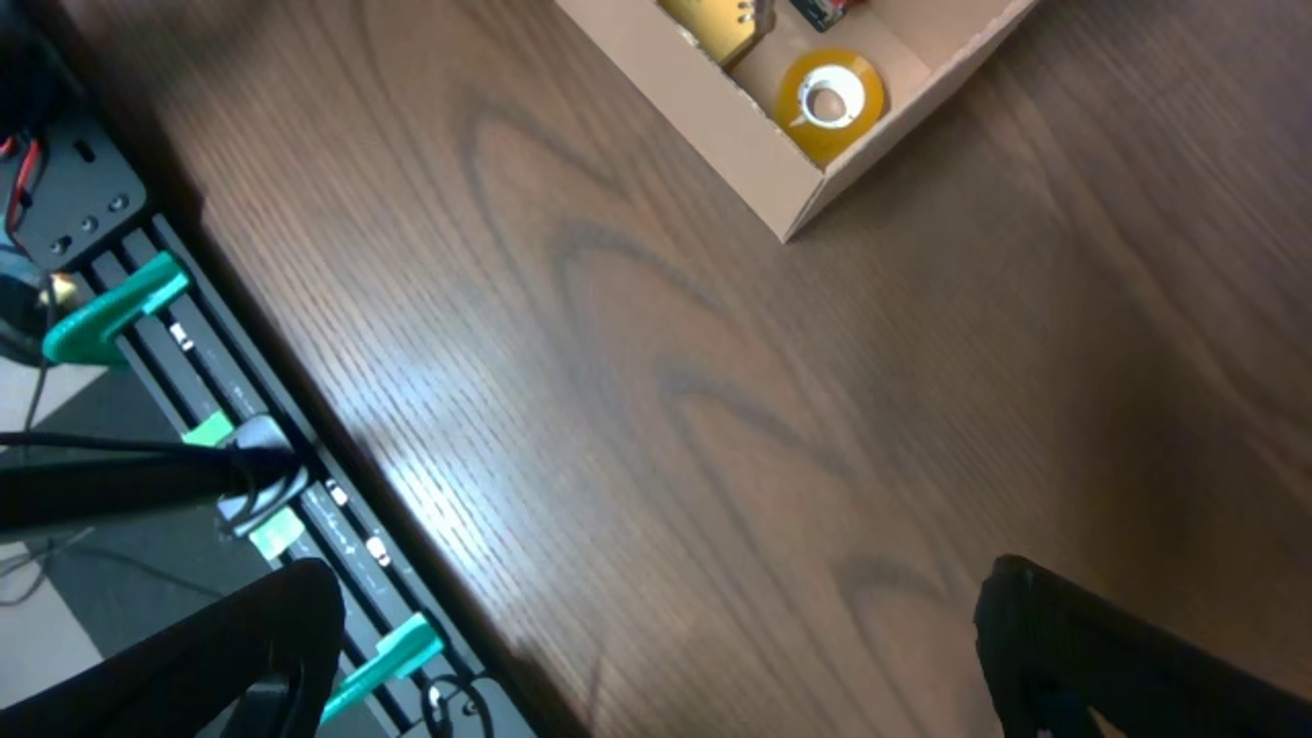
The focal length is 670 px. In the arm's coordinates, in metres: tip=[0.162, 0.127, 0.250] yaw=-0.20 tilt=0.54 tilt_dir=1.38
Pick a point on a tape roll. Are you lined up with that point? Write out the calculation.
Tape roll: pixel (831, 103)
Going straight down, the gripper lands at: (657, 485)
Offset right in the picture ≈ 0.096 m
Offset up in the picture ≈ 0.208 m
Picture right, in the arm's axes = (cos(yaw), sin(yaw)) = (cos(-0.20), sin(-0.20)) = (0.980, -0.199)
Picture up, in the arm's axes = (-sin(yaw), cos(yaw)) = (0.199, 0.980)
Move = offset right × picture right + offset up × picture up = 0.096 × (0.980, -0.199) + 0.208 × (0.199, 0.980) = (0.135, 0.185) m
Goal = tip + move = (0.162, 0.127) + (0.135, 0.185) = (0.297, 0.312) m
Length of the move = √(0.135² + 0.185²) = 0.229 m
Lined up (within 0.02 m)? 0.229 ≥ 0.02, so no
